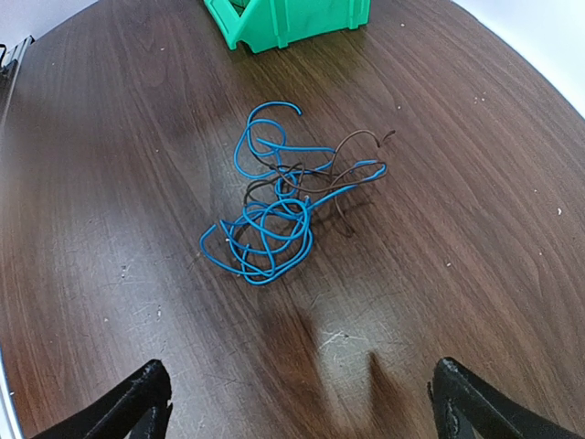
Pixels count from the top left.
- How far off is pixel x=488, y=210 from whoever took this picture, in cm?
- 21.9 cm.
- How much distance separates the camera from pixel x=47, y=77, in cm?
- Roughly 35.1 cm from the viewpoint.
- Estimate the distance from the camera to pixel x=248, y=21. Give it in cm.
- The camera is 25.6 cm from pixel x=248, y=21.
- Give the range difference of pixel x=305, y=120 relative to pixel x=218, y=303. Give it in cm.
- Pixel x=305, y=120 is 5.8 cm farther back.
